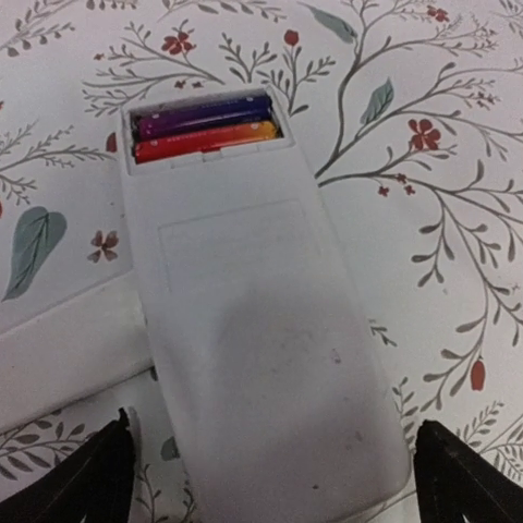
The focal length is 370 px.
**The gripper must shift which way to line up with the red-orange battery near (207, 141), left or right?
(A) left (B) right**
A

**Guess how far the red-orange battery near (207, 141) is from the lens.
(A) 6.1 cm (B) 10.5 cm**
B

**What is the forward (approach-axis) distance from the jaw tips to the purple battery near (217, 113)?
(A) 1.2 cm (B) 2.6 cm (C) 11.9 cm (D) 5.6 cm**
D

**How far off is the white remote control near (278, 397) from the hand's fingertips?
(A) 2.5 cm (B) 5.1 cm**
A

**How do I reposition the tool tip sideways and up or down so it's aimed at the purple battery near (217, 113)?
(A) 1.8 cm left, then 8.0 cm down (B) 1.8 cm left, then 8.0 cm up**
B

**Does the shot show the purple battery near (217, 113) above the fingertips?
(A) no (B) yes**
B

